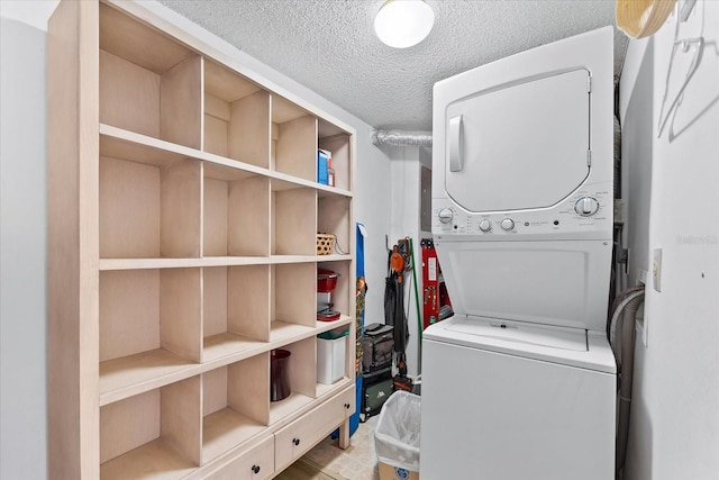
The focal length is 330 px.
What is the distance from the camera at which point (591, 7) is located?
1.54 m

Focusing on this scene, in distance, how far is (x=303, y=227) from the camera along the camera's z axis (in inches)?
75.9

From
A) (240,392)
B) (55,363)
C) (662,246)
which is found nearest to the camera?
(662,246)

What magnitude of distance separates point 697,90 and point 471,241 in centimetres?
88

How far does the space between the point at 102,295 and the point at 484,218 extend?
5.34ft

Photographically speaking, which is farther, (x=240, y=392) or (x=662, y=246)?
(x=240, y=392)

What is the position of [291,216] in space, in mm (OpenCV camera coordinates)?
(-412, -143, 1974)

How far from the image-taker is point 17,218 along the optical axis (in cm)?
116

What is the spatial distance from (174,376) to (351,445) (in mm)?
1479

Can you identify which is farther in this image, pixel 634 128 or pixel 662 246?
pixel 634 128

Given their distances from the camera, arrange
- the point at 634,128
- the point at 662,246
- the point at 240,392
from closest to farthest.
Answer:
1. the point at 662,246
2. the point at 634,128
3. the point at 240,392

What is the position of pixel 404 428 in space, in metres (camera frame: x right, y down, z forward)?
(0.29, 1.20, 2.06)

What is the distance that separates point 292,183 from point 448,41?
1176mm

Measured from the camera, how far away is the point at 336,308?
7.25ft

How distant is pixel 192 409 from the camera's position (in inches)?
52.0

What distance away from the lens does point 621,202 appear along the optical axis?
4.27 ft

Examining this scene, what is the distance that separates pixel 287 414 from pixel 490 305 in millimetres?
1156

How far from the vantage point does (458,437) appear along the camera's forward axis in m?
1.32

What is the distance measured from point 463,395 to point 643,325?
0.69 m

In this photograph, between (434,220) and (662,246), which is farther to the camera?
(434,220)

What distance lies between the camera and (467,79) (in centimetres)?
145

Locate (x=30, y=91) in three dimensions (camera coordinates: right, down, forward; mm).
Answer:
(-1201, -542, 1189)

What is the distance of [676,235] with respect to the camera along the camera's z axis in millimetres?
785
